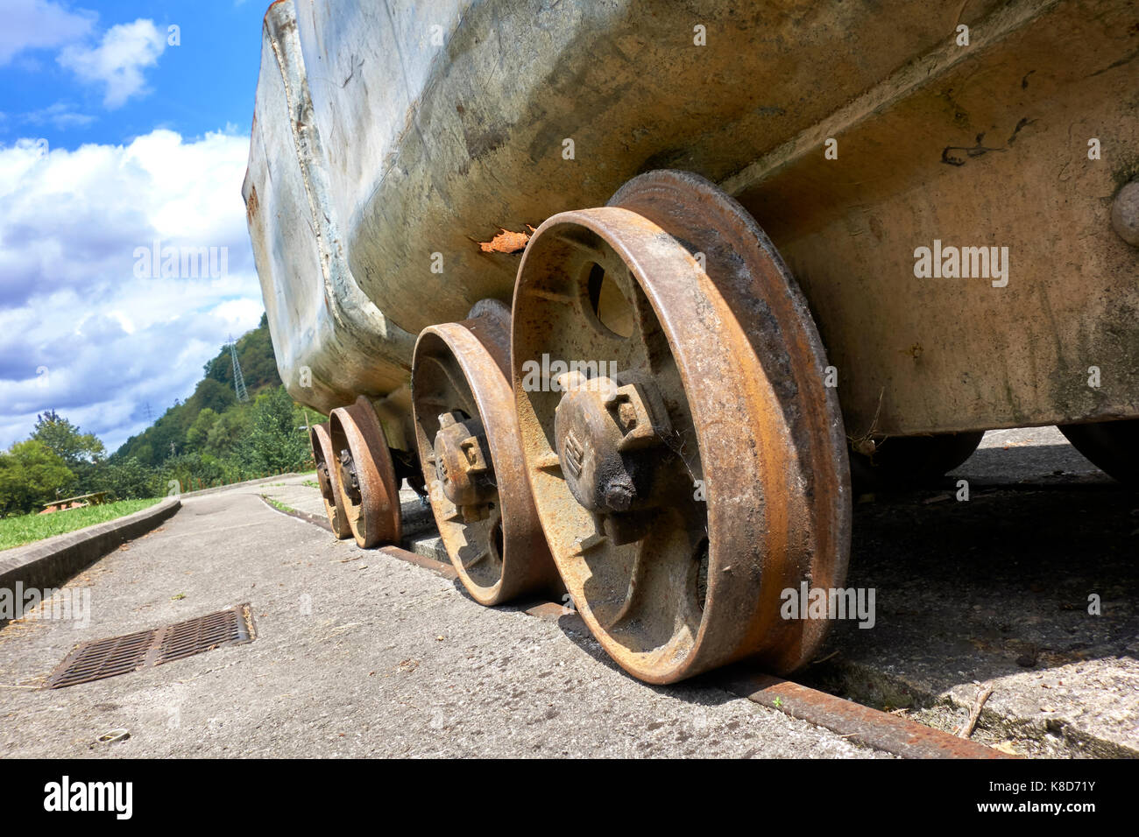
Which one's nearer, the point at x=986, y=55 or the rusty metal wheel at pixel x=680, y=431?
the point at x=986, y=55
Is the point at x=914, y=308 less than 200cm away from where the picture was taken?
yes
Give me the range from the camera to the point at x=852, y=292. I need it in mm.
about 751mm
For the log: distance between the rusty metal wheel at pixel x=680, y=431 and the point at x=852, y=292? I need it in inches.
about 6.7in
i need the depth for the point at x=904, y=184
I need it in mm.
about 699mm
